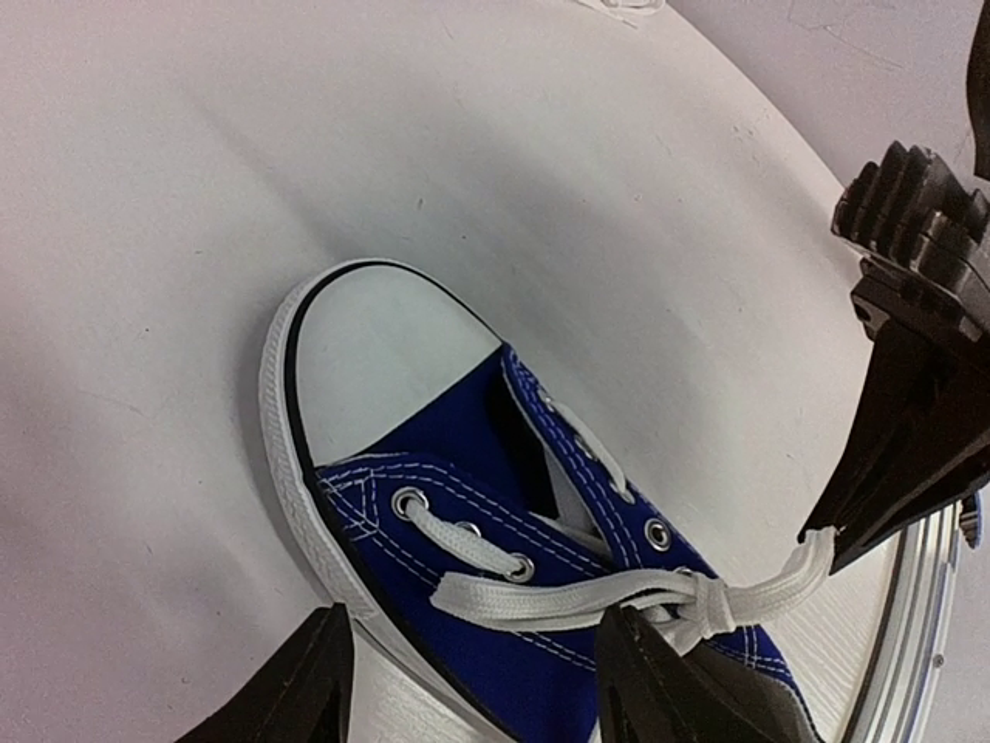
fingers to the knot at (704, 601) how far
64 millimetres
